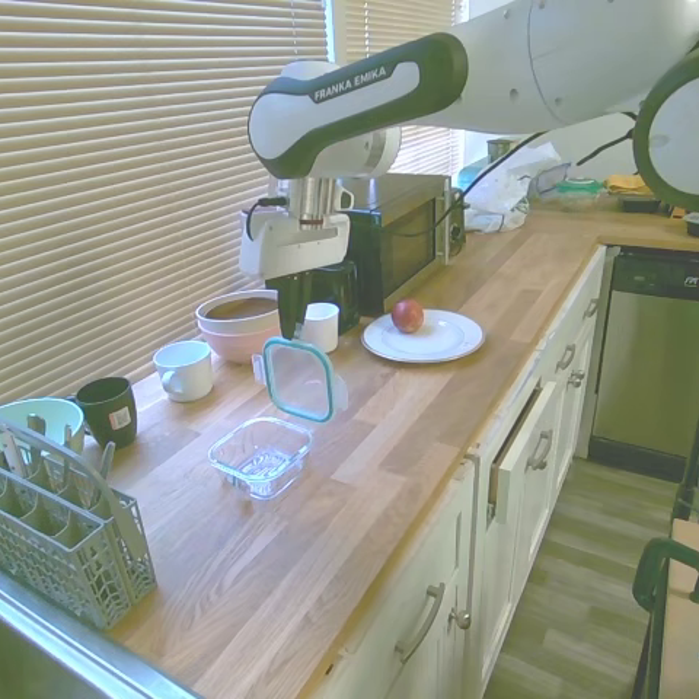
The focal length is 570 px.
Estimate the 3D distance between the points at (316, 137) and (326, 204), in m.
0.18
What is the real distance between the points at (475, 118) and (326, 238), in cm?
33.9
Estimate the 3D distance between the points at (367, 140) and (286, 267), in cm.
19.5
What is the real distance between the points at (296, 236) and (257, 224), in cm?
7.1
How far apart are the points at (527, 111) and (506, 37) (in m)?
0.06
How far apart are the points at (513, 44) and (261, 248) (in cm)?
35.3
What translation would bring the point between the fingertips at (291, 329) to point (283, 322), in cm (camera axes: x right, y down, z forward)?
-1.1, -1.0, -0.9
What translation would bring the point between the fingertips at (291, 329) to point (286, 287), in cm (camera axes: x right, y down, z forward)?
-0.4, -5.6, -4.1
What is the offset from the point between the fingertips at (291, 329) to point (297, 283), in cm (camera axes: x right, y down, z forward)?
1.2, -6.2, -3.8
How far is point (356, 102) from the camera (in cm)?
51.6
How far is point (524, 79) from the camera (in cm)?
45.3
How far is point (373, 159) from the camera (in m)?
0.64
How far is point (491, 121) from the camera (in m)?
0.49
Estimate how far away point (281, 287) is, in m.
0.78
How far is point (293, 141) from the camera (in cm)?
56.6
